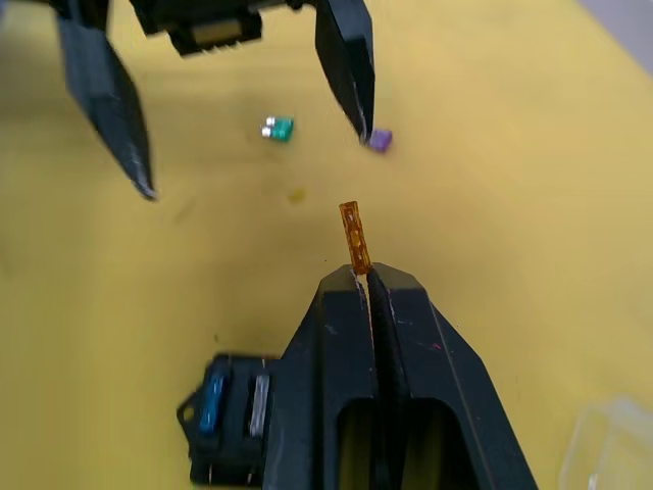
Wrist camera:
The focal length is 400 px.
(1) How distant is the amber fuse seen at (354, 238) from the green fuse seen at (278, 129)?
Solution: It comes to 16.9 centimetres.
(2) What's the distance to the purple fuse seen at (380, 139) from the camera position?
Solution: Looks like 26.1 centimetres.
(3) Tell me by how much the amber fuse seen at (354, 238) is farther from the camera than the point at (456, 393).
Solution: Depth difference is 4.4 centimetres.
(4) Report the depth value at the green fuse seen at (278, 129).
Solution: It's about 25.3 centimetres away.
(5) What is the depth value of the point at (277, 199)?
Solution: Estimated at 23.1 centimetres.
